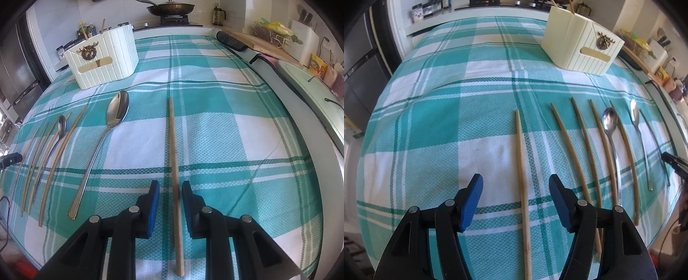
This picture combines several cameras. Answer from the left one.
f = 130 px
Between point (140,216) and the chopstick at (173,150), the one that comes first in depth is point (140,216).
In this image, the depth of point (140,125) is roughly 18 cm.
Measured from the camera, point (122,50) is 21 cm away.
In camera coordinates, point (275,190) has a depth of 11 cm.
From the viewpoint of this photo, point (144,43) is 45 cm away.
